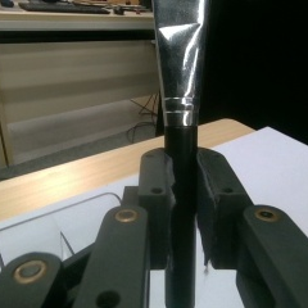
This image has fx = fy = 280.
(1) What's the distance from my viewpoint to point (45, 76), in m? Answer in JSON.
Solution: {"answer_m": 1.364}
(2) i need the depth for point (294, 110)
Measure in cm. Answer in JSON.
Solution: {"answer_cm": 105.6}
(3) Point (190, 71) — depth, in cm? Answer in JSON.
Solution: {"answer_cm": 9.0}
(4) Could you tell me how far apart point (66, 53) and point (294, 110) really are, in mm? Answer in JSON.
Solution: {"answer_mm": 1077}
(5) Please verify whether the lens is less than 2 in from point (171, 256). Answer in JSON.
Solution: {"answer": false}
